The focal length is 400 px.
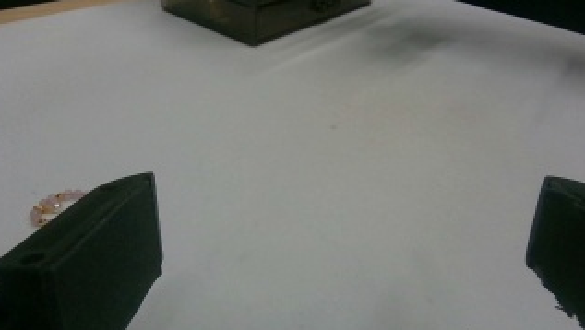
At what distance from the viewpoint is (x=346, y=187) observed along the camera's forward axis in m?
0.232

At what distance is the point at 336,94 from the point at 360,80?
1.55 inches

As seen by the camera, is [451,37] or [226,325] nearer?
[226,325]

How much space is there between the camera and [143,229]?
3.27 inches

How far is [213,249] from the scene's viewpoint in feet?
0.616

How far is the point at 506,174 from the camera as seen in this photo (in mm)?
256

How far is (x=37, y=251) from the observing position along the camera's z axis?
62mm

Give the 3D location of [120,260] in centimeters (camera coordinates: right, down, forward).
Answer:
(-3.2, 1.8, 7.6)

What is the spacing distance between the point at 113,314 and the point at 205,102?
0.234 metres

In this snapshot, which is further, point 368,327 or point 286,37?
point 286,37

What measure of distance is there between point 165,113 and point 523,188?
0.783 feet

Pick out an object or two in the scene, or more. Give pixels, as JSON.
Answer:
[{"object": "ring", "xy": [54, 205]}]

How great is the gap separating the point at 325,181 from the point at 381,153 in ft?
0.163

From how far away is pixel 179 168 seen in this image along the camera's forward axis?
23.3 cm

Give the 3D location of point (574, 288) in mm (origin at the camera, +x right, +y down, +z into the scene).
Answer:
(54, 24, 74)

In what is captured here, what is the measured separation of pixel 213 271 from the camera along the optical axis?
0.583 feet

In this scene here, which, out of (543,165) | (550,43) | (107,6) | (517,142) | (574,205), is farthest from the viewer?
(550,43)

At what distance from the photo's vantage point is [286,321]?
16.2cm
